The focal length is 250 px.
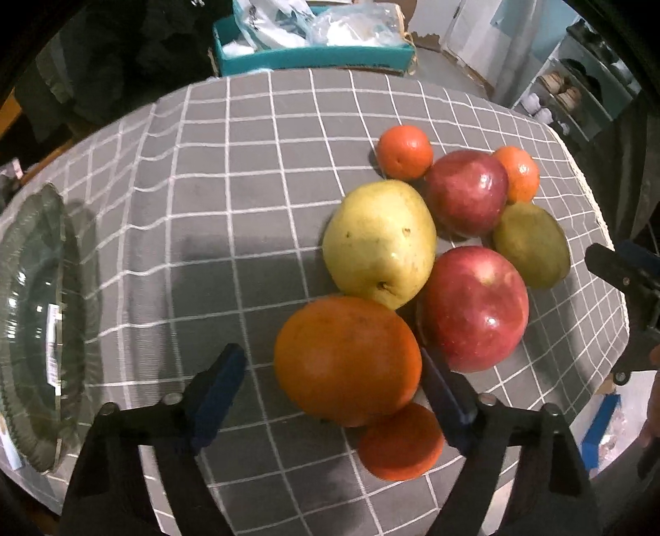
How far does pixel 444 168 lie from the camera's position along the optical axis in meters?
0.146

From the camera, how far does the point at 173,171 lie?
0.476 feet

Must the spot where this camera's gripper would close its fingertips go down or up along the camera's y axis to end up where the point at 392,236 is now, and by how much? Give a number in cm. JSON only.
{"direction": "up", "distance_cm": 5.2}

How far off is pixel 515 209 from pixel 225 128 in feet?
0.814

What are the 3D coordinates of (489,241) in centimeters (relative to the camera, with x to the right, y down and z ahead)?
(14.0, -3.2, 18.7)

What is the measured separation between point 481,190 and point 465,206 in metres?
0.016

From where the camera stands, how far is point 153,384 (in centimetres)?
10.5

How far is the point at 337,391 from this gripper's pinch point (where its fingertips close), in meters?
0.047

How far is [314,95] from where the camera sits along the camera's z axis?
0.195m

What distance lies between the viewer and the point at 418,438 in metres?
0.093

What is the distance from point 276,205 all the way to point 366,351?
11.8cm

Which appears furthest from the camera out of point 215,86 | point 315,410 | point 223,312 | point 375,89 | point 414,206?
point 375,89

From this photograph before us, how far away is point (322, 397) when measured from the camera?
86 mm

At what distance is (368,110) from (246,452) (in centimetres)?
28.8

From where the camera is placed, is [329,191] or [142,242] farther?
[329,191]

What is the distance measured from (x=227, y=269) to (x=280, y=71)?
0.207 m

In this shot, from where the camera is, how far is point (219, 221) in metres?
0.148

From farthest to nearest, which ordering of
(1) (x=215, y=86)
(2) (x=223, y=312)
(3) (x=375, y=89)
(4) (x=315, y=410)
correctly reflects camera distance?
1. (3) (x=375, y=89)
2. (1) (x=215, y=86)
3. (2) (x=223, y=312)
4. (4) (x=315, y=410)

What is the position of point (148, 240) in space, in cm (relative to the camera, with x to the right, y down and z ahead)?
(-11.3, -2.4, 12.8)

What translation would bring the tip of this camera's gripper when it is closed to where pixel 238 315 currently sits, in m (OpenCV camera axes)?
(-0.050, -0.014, 0.005)

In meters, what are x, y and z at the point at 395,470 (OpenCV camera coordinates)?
(0.031, 0.090, 0.090)

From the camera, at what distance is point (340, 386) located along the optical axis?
84 millimetres

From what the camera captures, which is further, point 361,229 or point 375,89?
point 375,89

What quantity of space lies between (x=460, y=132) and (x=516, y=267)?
17.0cm

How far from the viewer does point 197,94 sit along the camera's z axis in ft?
0.555

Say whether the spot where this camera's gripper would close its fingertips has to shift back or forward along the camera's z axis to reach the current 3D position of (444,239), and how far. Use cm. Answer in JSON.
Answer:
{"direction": "forward", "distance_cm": 5.4}
